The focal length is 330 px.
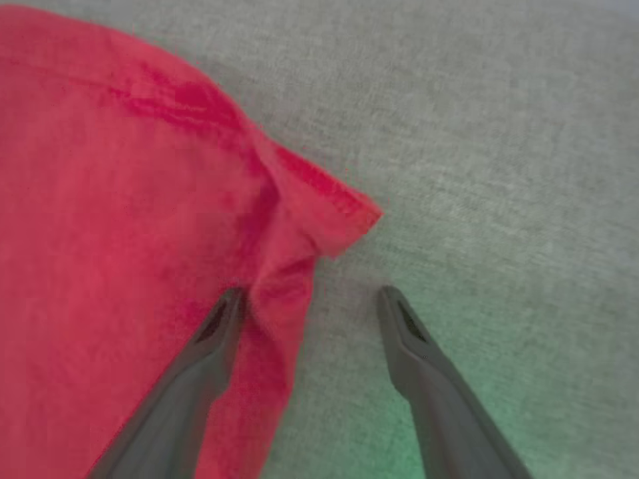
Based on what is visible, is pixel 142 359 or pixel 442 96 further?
pixel 442 96

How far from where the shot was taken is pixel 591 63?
0.427 feet

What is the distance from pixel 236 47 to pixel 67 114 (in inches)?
2.51

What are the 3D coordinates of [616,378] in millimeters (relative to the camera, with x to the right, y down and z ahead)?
(97, 45, 110)

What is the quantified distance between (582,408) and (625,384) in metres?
0.02

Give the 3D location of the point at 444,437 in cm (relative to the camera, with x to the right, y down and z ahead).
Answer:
(2.3, 3.7, 6.2)

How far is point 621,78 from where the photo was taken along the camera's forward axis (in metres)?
0.13

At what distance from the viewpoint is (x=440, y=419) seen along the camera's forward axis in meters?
0.07

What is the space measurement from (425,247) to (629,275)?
0.07 m

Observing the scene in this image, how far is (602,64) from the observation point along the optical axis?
0.13 metres

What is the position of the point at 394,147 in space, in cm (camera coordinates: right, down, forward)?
(2.6, -3.2, 11.8)

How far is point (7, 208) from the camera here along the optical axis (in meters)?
0.10

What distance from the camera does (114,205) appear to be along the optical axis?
0.11 metres

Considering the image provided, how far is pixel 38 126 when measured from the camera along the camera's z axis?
0.344 ft

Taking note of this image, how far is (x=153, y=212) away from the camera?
10.7cm

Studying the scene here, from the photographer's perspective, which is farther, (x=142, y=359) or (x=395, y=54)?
(x=395, y=54)

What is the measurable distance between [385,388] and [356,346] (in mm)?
16

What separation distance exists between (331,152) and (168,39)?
77mm

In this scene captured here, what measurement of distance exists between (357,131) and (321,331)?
0.07 meters

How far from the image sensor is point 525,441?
0.10m
